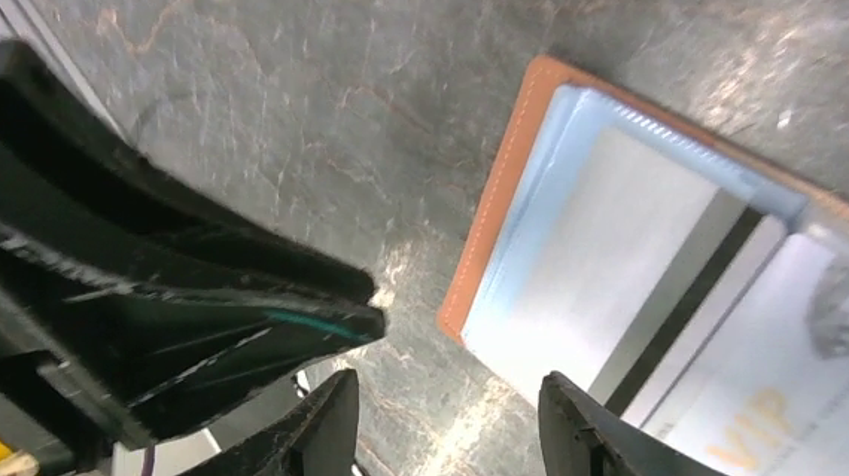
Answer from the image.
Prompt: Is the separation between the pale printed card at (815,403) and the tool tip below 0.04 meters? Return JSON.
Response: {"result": false}

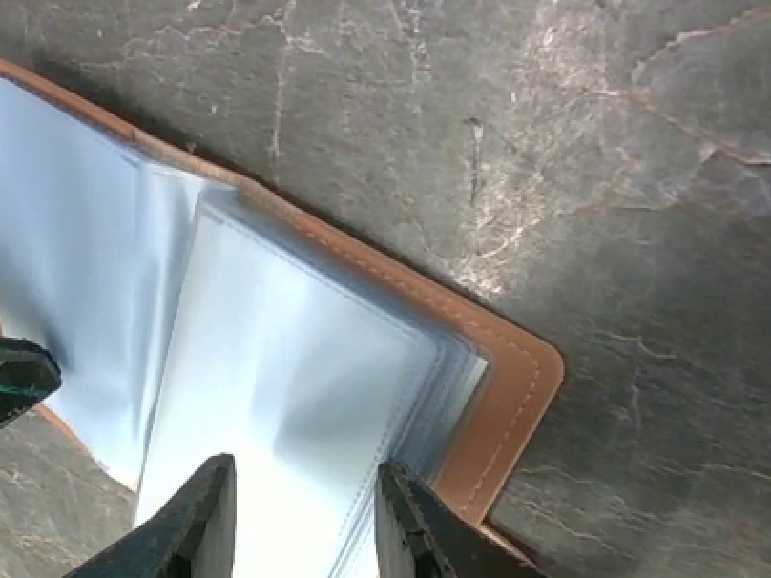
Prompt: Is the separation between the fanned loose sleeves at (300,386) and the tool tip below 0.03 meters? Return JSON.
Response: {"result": true}

